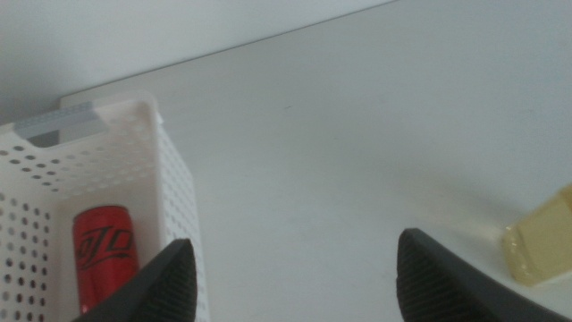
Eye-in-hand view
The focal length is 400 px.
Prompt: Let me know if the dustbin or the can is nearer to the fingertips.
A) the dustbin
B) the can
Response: A

